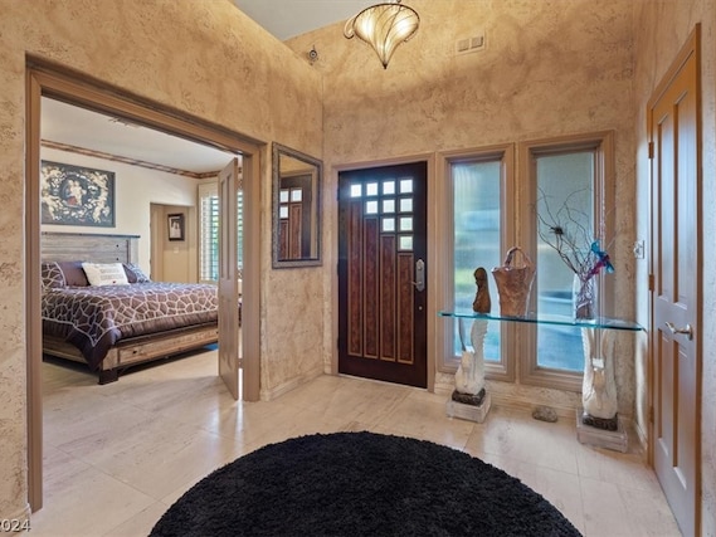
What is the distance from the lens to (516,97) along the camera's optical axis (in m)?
2.98

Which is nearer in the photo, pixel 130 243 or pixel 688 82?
pixel 688 82

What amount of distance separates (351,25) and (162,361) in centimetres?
397

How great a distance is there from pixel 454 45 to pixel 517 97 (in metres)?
0.76

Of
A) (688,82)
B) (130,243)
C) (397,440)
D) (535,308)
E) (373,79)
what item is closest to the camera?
(688,82)

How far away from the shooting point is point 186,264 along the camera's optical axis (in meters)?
7.61

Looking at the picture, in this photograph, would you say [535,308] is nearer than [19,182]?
No

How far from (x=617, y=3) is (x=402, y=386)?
3.48m

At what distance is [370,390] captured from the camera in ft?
11.2

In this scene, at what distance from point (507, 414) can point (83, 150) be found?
22.9 ft

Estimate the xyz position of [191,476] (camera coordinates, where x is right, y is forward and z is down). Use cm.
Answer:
(-94, 206, 118)

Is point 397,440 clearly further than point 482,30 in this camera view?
No

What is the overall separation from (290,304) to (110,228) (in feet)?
15.3

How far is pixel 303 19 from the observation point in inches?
146

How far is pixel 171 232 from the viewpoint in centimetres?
762

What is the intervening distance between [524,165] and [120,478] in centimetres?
346

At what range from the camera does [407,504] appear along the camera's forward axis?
1.79 m

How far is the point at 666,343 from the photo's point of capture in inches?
74.7

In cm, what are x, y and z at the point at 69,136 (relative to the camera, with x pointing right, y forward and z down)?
(-416, 522, -190)

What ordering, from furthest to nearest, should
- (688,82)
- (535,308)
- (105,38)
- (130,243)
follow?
(130,243), (535,308), (105,38), (688,82)

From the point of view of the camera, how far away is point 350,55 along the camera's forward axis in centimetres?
369

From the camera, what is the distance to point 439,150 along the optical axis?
10.7ft

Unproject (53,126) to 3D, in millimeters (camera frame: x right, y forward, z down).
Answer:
(-4032, 4792, -1881)
